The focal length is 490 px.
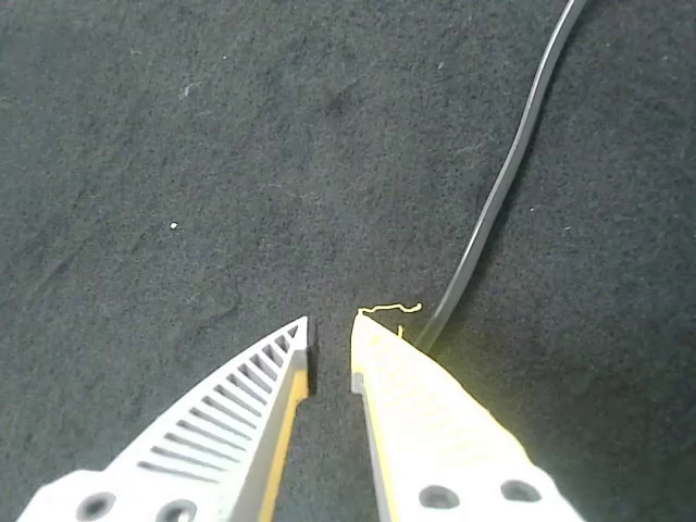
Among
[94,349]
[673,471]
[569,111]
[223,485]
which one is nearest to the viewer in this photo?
[223,485]

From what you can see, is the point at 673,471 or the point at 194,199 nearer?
the point at 673,471

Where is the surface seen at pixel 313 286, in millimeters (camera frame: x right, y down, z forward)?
(-7, 10, 154)

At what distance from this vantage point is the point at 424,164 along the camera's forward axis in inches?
6.02

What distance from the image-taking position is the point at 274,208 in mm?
163

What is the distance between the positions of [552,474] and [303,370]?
0.07m

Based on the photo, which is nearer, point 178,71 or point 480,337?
point 480,337

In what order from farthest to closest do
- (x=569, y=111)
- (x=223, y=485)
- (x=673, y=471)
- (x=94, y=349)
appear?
(x=94, y=349) > (x=569, y=111) > (x=673, y=471) > (x=223, y=485)

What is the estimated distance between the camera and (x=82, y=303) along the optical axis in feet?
0.57

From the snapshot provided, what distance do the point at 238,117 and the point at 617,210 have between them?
4.82 inches

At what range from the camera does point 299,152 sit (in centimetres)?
16.4

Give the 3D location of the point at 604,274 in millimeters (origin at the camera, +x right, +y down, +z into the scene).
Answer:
(72, 5, 134)

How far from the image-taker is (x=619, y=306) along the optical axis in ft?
0.43

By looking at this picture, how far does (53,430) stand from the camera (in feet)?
0.55

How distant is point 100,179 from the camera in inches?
7.19

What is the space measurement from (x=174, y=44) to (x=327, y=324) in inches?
4.78

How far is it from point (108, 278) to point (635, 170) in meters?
0.17

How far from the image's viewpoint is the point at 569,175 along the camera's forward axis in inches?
5.57

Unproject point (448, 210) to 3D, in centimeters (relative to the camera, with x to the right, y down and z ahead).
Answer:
(3.4, -1.3, 14.8)

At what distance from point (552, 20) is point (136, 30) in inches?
5.90

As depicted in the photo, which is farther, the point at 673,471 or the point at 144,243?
the point at 144,243

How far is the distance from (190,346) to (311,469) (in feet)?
0.18

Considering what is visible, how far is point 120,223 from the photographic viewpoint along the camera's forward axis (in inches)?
6.96
